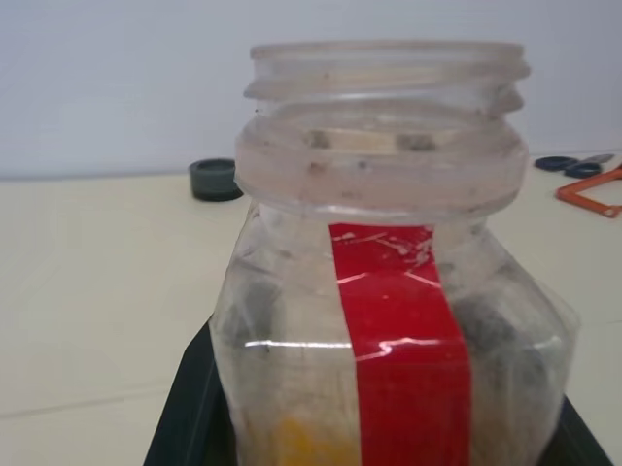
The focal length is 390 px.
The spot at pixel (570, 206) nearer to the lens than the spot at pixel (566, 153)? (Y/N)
Y
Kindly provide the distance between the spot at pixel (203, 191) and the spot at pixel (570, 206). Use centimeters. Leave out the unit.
42.2
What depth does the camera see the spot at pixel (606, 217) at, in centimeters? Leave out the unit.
41.8
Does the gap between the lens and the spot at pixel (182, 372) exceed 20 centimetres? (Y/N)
N
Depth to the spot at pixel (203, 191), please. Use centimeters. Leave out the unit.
43.1
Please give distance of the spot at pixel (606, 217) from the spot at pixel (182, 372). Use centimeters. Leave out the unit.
49.3
